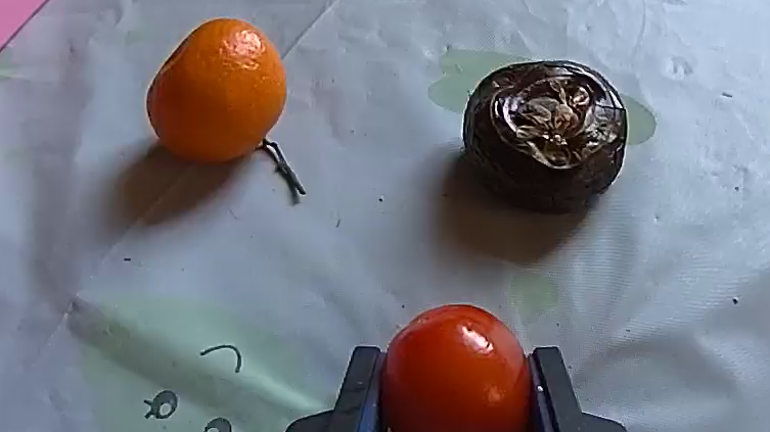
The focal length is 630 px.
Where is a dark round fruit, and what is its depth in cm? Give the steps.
Position in the image: (546, 130)
Opposite edges: (463, 136), (626, 136)
Apparent size = 626 - 463 = 163 px
Physical size: about 4.0 cm
Distance = focal length * physical size / apparent size = 630 * 4.0 / 163 = 15.5 cm
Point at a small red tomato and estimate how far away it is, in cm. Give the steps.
Position in the image: (455, 392)
Opposite edges: (381, 386), (529, 386)
Apparent size = 529 - 381 = 148 px
Physical size: about 2.6 cm
Distance = focal length * physical size / apparent size = 630 * 2.6 / 148 = 11.1 cm
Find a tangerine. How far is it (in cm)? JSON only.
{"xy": [216, 97], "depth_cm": 15.0}
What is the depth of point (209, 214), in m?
0.155
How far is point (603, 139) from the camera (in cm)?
14.6
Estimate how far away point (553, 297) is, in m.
0.138
